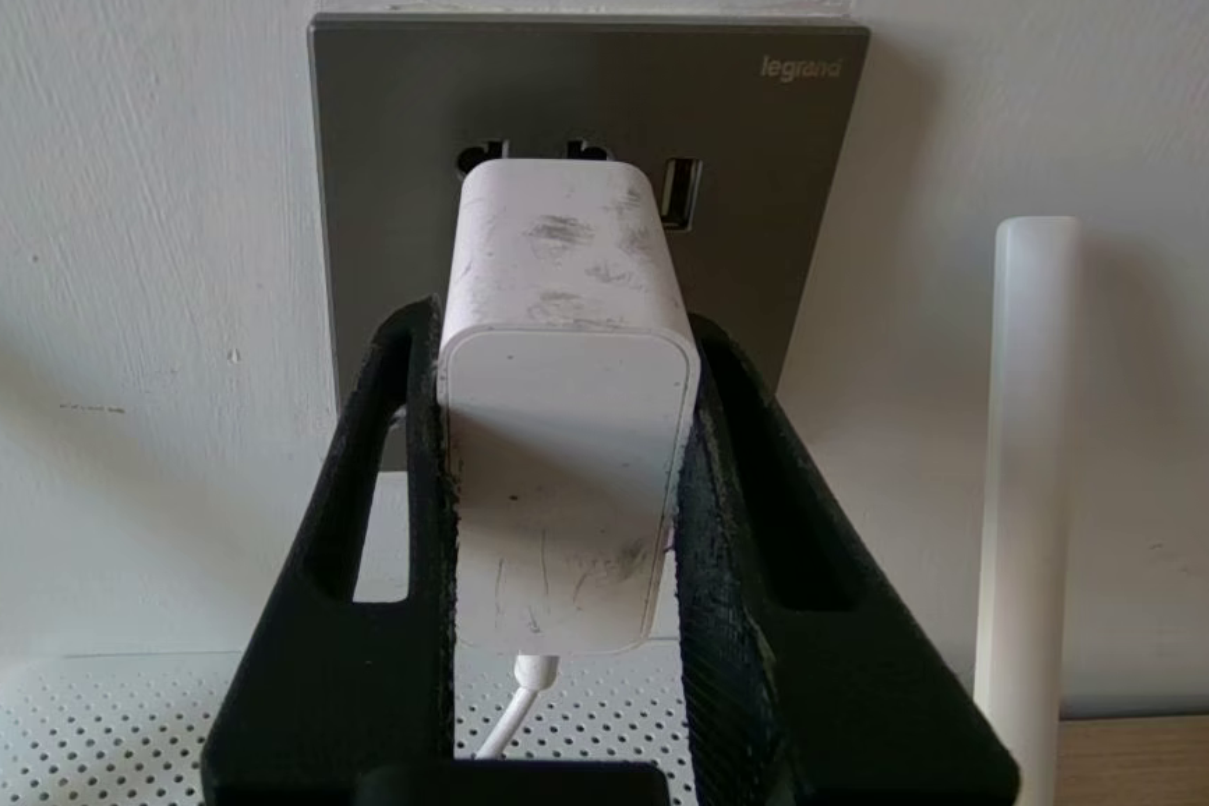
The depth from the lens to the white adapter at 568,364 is 10.1 cm.
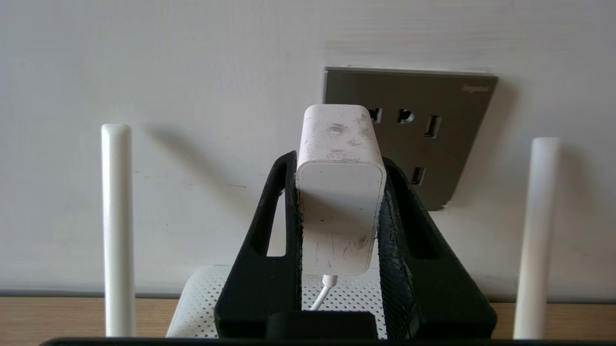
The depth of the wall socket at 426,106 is 16.6 cm.
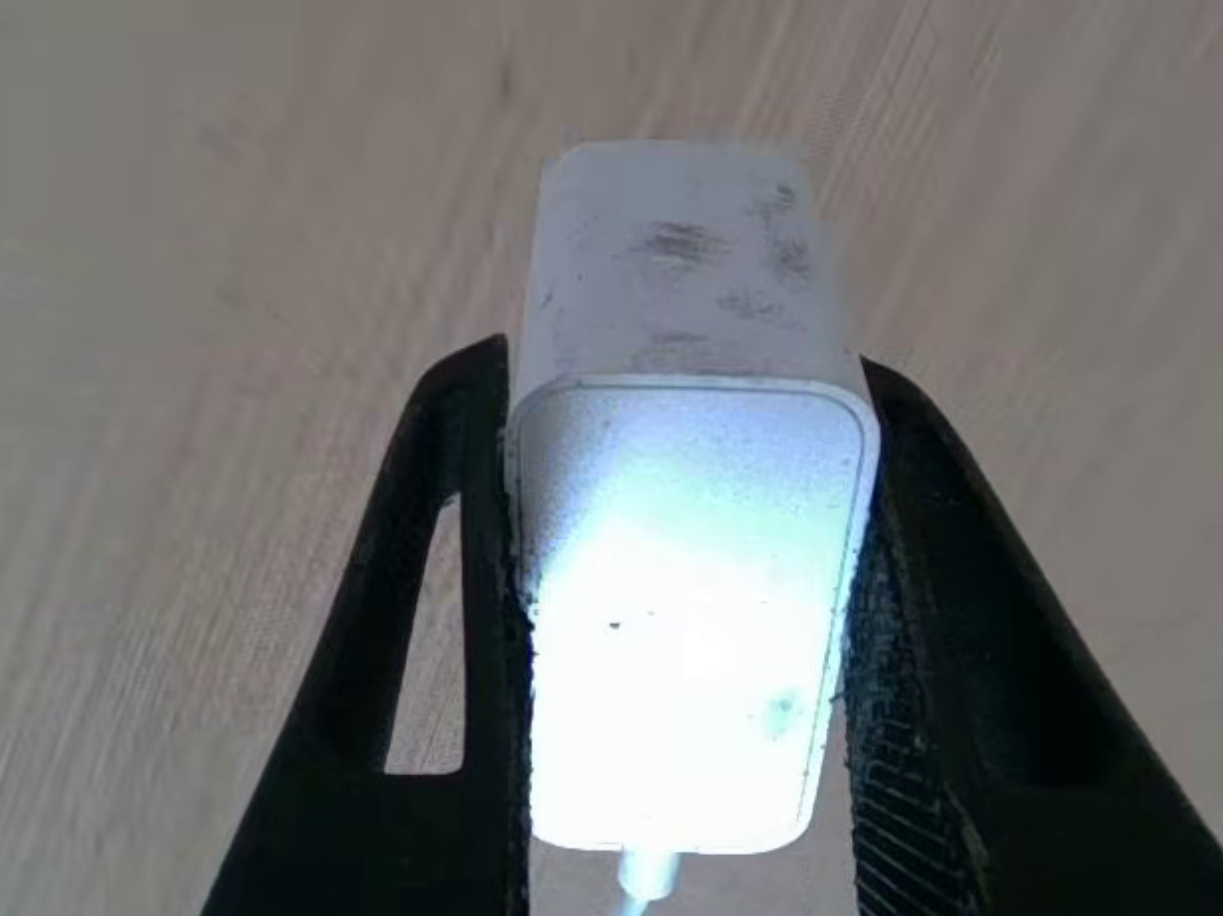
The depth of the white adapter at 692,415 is 9.8 cm.
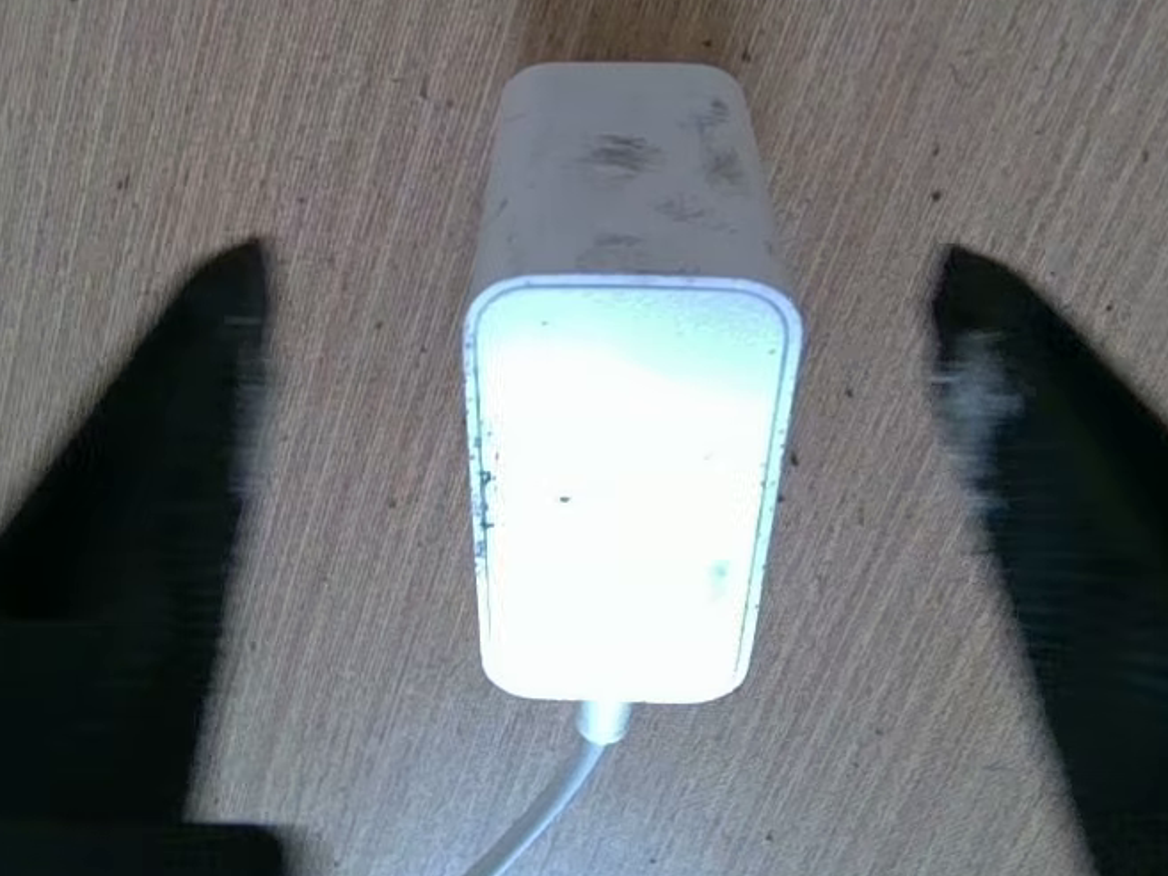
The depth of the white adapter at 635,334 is 9.7 cm.
